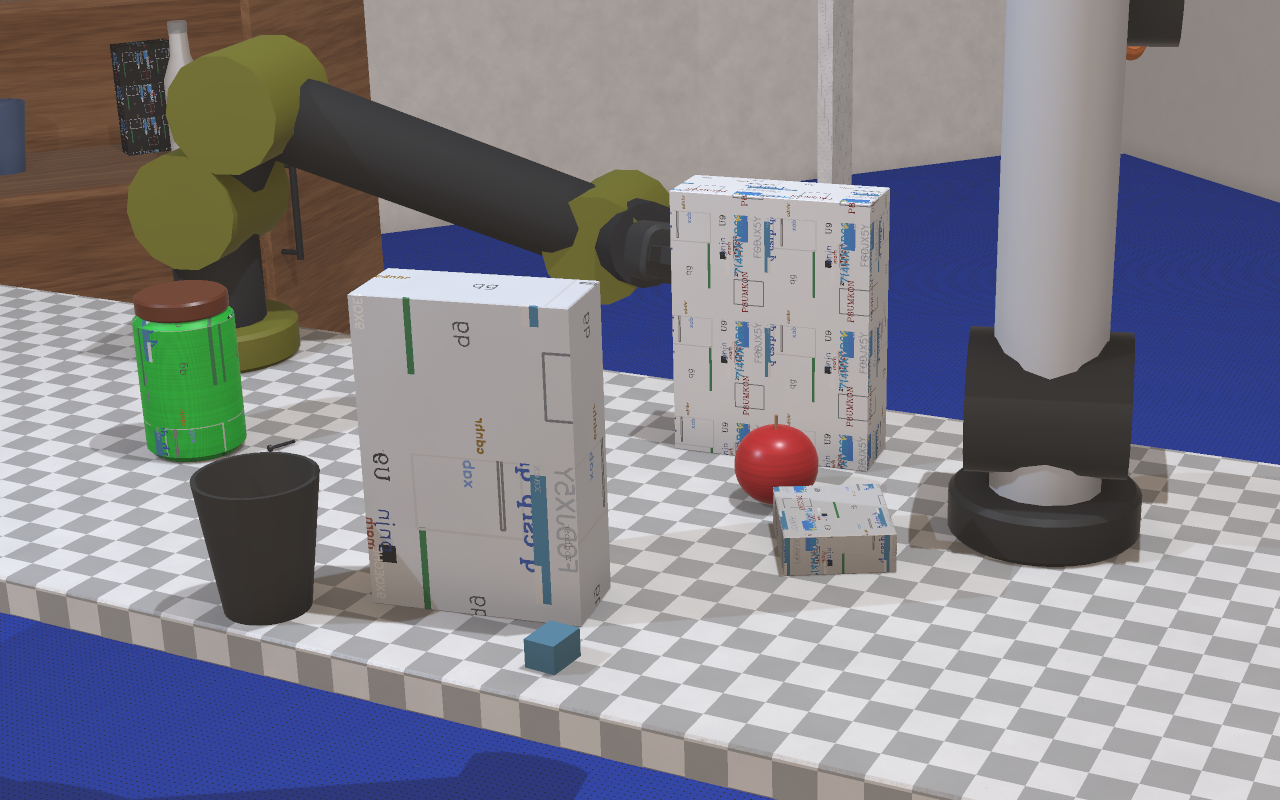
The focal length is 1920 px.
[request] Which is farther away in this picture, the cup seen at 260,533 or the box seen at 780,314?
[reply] box
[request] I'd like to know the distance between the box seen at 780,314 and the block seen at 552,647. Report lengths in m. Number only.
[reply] 0.40
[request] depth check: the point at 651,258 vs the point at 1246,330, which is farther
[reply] point at 1246,330
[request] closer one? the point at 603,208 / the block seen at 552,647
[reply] block seen at 552,647
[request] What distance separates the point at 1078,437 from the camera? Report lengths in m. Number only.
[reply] 1.29
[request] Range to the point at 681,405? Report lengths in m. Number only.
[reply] 1.52
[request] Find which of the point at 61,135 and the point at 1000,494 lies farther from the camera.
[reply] point at 61,135
